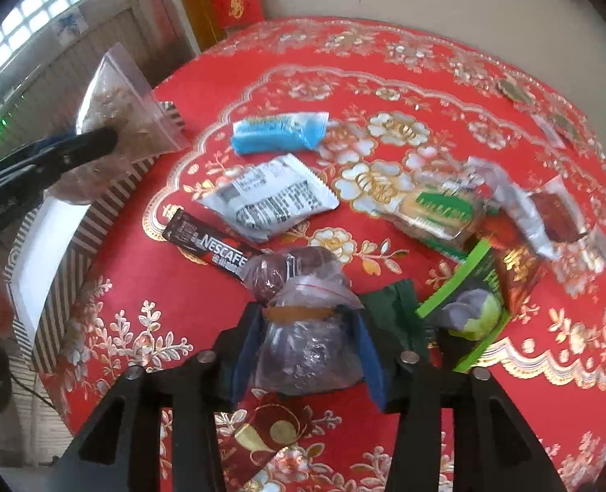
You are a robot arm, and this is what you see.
What's the as-the-crow-flies distance from the white packet @ (272,200) to the coffee stick @ (211,245), in m? -> 0.051
Compute the depth of the white packet @ (272,200) in camera coordinates. (in m) -> 0.159
Estimate the distance from the camera to the coffee stick @ (211,245). (in m) -> 0.163
How far from the camera would you say the green wrappers @ (468,311) is, in m? -> 0.102
Please verify whether the lens is less than 0.4 m from the blue packet @ (277,133). -> yes
Check the photo: how much farther is point (335,134) than point (462,347), in m? -> 0.101
How far from the camera would you say the red tabletop @ (391,86) is, in m? -> 0.237
